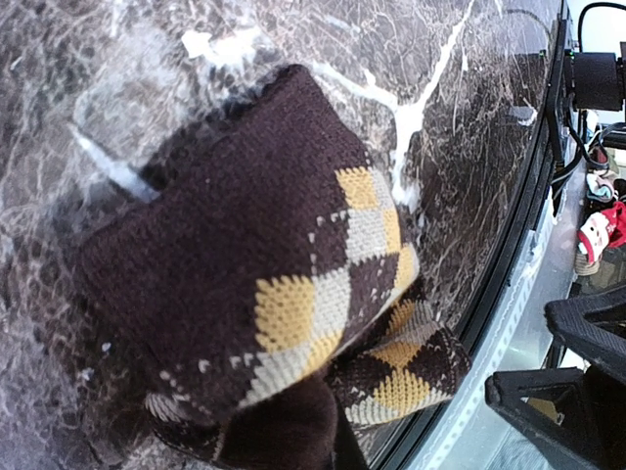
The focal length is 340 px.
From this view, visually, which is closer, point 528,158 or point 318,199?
point 318,199

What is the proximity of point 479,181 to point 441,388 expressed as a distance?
10.9 cm

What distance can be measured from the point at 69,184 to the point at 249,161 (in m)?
0.037

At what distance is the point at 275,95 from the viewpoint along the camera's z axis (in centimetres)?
7.2

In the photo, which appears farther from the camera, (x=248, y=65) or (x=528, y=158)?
(x=528, y=158)

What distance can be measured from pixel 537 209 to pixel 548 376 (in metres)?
0.171

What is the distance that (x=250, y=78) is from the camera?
0.236ft

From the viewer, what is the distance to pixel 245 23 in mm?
67

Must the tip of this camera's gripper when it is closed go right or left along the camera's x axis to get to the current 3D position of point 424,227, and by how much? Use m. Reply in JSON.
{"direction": "right", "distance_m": 0.045}

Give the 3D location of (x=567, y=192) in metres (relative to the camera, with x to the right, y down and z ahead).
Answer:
(0.325, -0.054, 0.324)

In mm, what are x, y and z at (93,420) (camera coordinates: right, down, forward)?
(-51, 45, 62)

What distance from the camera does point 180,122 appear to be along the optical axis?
64 mm

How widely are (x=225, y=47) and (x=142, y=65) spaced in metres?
0.020

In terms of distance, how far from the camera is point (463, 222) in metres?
0.147

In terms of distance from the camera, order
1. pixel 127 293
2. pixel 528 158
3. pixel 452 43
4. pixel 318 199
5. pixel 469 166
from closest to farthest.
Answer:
1. pixel 127 293
2. pixel 318 199
3. pixel 452 43
4. pixel 469 166
5. pixel 528 158

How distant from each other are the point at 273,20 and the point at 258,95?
0.069 ft

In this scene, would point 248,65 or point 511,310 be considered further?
point 511,310

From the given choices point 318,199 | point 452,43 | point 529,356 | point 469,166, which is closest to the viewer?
point 318,199

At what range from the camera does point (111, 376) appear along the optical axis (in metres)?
0.064

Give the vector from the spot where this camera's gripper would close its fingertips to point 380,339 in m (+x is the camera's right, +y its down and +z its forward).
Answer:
(0.022, -0.021, 0.011)

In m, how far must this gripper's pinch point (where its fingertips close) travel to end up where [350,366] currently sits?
0.019

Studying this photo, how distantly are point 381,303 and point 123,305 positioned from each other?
0.062m

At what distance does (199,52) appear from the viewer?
0.206ft

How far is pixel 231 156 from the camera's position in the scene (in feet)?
0.212

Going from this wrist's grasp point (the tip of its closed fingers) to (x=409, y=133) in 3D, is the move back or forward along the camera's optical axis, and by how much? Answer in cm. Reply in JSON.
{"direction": "forward", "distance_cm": 1.8}

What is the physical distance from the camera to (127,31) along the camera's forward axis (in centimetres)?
5.2

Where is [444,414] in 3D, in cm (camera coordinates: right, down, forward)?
(9.5, 12.1, 19.2)
